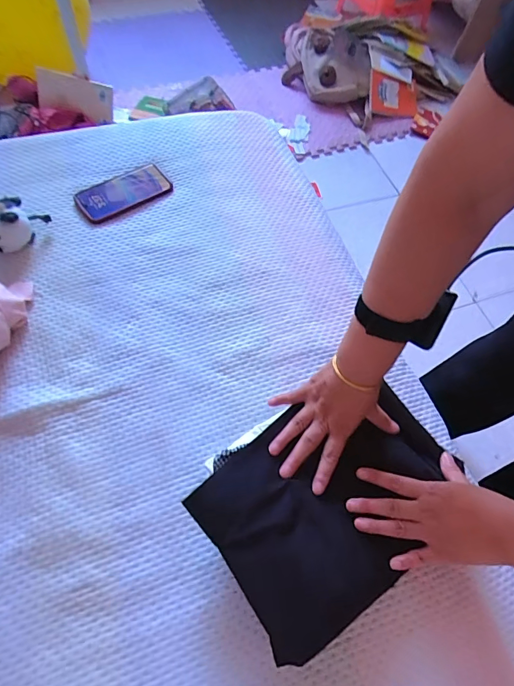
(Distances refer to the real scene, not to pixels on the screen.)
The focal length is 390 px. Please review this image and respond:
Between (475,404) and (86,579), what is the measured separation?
2.120 feet

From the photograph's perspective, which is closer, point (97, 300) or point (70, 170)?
point (97, 300)

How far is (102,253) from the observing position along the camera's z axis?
66.7 centimetres

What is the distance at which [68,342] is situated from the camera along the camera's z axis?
0.582 m

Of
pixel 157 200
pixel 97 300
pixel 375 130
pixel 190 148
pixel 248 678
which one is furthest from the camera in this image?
pixel 375 130

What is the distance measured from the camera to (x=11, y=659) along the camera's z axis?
1.353ft

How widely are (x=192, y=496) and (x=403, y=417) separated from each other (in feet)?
0.968

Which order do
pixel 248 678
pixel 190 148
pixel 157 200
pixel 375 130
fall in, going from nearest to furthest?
1. pixel 248 678
2. pixel 157 200
3. pixel 190 148
4. pixel 375 130

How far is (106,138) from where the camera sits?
0.822 meters

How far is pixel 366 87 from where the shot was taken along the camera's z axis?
1.739 meters

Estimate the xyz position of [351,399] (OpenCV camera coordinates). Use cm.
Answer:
(11.8, 7.0, 47.8)

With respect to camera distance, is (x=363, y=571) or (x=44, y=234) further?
(x=44, y=234)

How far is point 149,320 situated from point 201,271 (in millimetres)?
124

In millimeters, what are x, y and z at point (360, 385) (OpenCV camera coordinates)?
(121, 49, 448)

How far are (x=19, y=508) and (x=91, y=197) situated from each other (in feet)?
1.769

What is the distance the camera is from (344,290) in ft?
2.156

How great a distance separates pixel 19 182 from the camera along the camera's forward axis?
73.1cm

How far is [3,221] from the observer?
0.608 meters

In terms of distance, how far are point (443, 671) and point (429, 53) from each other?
2283 millimetres

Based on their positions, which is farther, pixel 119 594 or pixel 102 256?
pixel 102 256

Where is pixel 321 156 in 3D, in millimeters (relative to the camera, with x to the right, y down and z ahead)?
(268, -772, 1597)

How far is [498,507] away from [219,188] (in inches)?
26.54

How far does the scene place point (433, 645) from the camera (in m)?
0.439
